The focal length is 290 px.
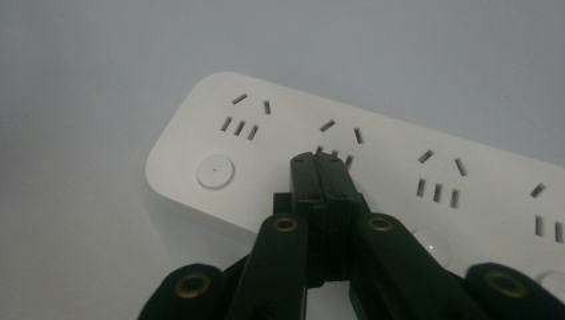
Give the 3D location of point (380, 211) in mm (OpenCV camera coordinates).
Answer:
(37, 19, 109)

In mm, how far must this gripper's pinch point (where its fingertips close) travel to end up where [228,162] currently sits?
32

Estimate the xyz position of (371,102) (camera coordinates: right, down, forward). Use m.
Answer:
(0.052, -0.034, 0.171)

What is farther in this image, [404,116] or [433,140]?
[404,116]

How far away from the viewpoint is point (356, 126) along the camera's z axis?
0.126 m

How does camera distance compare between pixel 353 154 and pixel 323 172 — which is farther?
pixel 353 154

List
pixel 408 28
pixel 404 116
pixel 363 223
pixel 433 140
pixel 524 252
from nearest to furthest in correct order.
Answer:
1. pixel 363 223
2. pixel 524 252
3. pixel 433 140
4. pixel 404 116
5. pixel 408 28

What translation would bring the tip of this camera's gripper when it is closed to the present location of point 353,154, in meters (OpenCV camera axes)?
(0.021, -0.009, 0.007)

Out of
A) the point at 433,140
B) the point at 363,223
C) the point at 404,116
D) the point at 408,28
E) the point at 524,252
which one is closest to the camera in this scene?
the point at 363,223

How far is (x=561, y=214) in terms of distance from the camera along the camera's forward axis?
0.347ft

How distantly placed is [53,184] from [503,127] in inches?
9.68

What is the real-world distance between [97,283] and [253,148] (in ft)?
0.306

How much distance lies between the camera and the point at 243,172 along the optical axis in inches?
4.63

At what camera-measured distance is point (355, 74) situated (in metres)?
0.180

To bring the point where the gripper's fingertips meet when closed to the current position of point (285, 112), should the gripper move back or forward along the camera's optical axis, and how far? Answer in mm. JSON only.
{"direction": "forward", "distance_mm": 18}

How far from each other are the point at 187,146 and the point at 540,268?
0.452 feet

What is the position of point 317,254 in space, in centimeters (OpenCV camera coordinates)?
(0.9, 2.5, 7.5)

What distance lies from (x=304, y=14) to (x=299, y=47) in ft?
0.110

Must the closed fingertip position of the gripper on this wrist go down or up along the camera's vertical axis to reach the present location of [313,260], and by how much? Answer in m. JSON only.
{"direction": "down", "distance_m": 0.020}

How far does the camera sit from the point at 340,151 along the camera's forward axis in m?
0.121

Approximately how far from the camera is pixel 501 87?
0.567ft

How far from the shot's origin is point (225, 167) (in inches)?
4.61

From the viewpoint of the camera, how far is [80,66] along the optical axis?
18.9 cm

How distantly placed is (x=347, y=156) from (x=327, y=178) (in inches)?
1.59

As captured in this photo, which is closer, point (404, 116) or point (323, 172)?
point (323, 172)

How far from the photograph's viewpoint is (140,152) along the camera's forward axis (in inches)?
6.28

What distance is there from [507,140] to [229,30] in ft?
0.602
